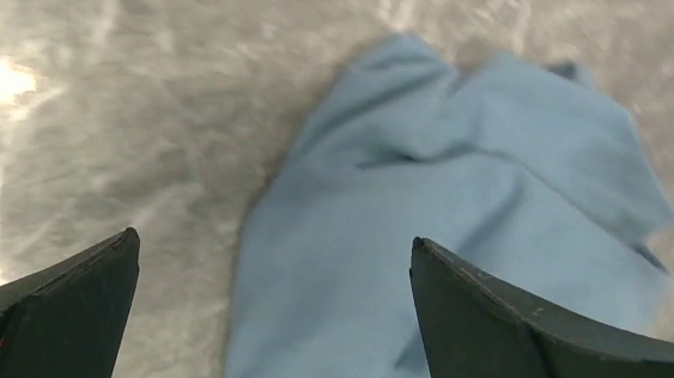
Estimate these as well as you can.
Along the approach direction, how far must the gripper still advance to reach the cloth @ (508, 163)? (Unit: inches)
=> Around 4.0 inches to go.
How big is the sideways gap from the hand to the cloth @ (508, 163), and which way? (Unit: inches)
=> About 5.0 inches right, I think.
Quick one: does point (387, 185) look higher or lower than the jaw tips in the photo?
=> In the photo, point (387, 185) appears higher than the jaw tips.
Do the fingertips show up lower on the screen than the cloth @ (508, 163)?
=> Yes.
